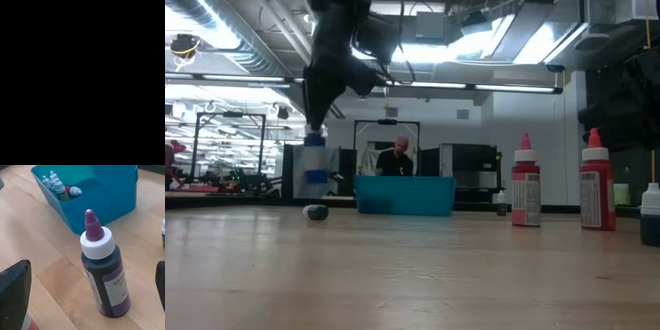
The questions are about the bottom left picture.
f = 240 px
width (the purple bottle near (103,280)): 32 millimeters.
